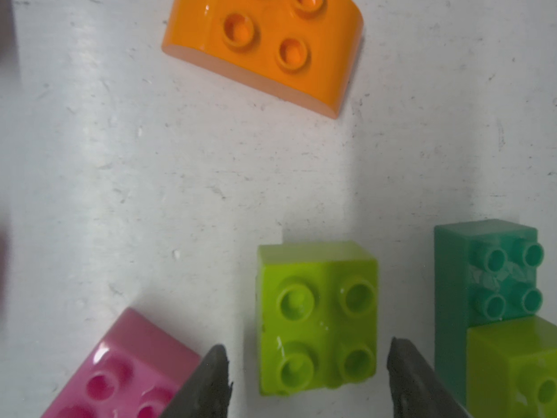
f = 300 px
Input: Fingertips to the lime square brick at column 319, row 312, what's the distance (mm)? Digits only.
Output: 19
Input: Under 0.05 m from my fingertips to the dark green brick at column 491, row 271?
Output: no
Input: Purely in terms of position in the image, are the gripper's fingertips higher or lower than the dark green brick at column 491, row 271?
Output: lower
